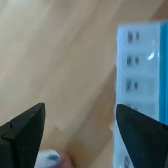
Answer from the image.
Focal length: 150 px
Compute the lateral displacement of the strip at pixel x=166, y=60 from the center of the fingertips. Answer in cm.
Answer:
8.8 centimeters right, roughly.
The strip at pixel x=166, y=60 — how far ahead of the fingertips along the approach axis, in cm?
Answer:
Still 5.5 centimeters.
